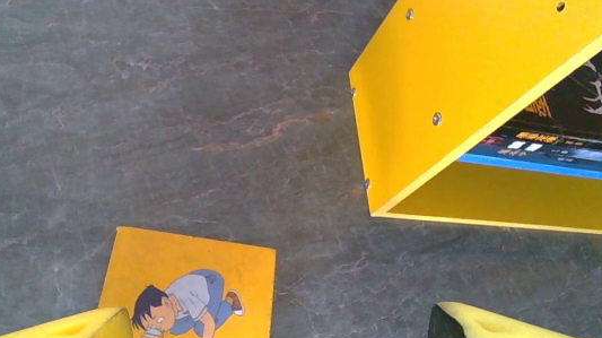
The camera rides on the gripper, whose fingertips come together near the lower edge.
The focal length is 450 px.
### Forward distance along the gripper's pointing direction, fingertips to the yellow book at (194, 294)? Give it in inches. No need to be exact. Format: JSON
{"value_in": 9}

### Horizontal alignment with the yellow book at (194, 294) requires moving which way, left or right? Format: JSON
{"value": "left"}

